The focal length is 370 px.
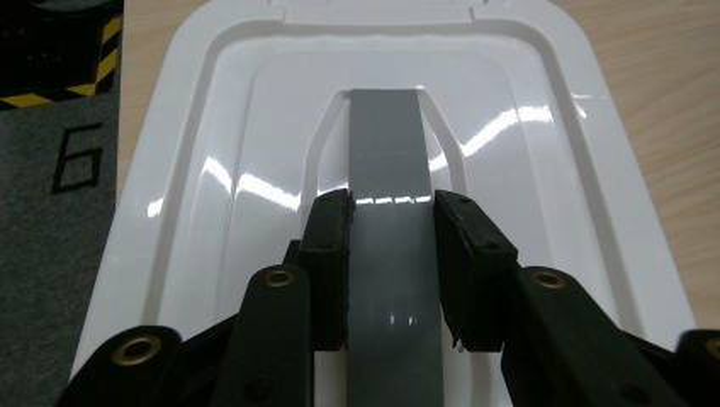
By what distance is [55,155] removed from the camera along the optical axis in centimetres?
98.2

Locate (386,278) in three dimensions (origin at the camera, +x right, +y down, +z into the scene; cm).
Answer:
(0.6, 1.8, 9.0)

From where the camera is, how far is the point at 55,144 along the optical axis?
998 mm

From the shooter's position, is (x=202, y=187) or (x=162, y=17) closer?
(x=202, y=187)

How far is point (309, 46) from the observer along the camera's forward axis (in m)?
0.148

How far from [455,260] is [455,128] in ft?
0.201

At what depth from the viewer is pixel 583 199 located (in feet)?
0.371

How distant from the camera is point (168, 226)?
0.340 feet

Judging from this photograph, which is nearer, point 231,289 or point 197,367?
point 197,367

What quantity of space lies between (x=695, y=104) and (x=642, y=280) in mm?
189

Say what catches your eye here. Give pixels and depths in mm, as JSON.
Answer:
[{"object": "printed number", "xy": [77, 156], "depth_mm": 978}, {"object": "lid", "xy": [255, 144], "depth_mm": 123}, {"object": "grey handle strip", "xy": [391, 229], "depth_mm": 95}]

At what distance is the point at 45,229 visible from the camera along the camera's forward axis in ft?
2.897

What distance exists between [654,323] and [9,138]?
4.601 feet

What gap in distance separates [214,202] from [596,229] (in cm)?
11.3

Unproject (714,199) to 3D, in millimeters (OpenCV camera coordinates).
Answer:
(181, -2, 187)

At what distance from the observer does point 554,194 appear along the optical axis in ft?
0.374

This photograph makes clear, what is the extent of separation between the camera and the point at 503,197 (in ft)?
0.373
